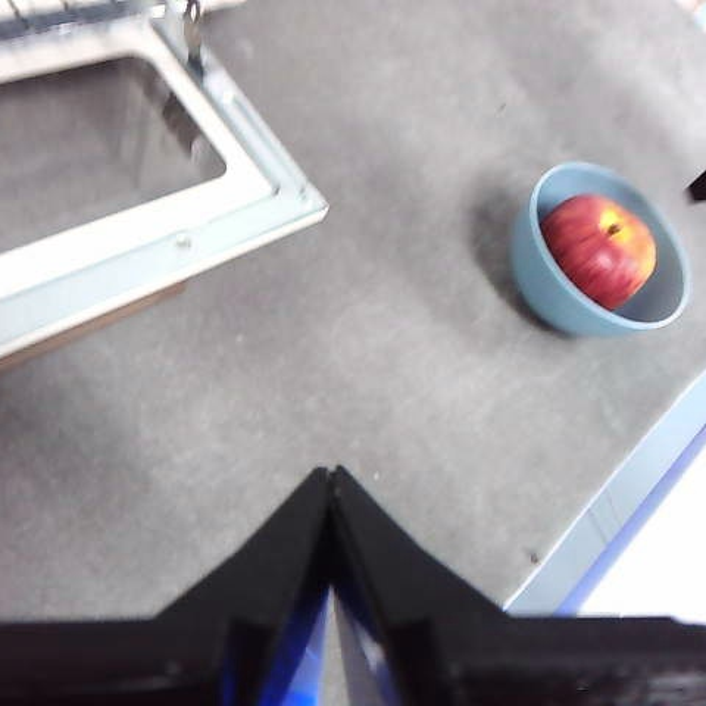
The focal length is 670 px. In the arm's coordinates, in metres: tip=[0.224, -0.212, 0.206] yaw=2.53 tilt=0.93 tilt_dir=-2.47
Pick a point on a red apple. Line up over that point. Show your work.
Red apple: at (597, 246)
Where the gripper would land: (169, 644)
Error right in the image ≈ 0.227 m
Error up in the image ≈ 0.228 m
Image right, in the arm's axes = (cos(yaw), sin(yaw)) = (cos(2.53), sin(2.53)) = (-0.819, 0.574)
Image up, in the arm's axes = (-sin(yaw), cos(yaw)) = (-0.574, -0.819)
Move = error right · image right + error up · image up = 0.227 · (-0.819, 0.574) + 0.228 · (-0.574, -0.819) = (-0.317, -0.056) m
Goal = tip + move = (0.224, -0.212) + (-0.317, -0.056) = (-0.093, -0.268) m
Length of the move = √((-0.317)² + (-0.056)²) = 0.322 m
Lined up before moving (within 0.02 m)? 0.322 ≥ 0.02, so no
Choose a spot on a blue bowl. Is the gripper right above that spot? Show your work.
Blue bowl: at (539, 272)
Where the gripper would land: (169, 644)
Error right in the image ≈ 0.195 m
Error up in the image ≈ 0.213 m
Image right, in the arm's axes = (cos(yaw), sin(yaw)) = (cos(2.53), sin(2.53)) = (-0.819, 0.574)
Image up, in the arm's axes = (-sin(yaw), cos(yaw)) = (-0.574, -0.819)
Move = error right · image right + error up · image up = 0.195 · (-0.819, 0.574) + 0.213 · (-0.574, -0.819) = (-0.282, -0.063) m
Goal = tip + move = (0.224, -0.212) + (-0.282, -0.063) = (-0.058, -0.275) m
Length of the move = √((-0.282)² + (-0.063)²) = 0.289 m
Lined up (within 0.02 m)? 0.289 ≥ 0.02, so no
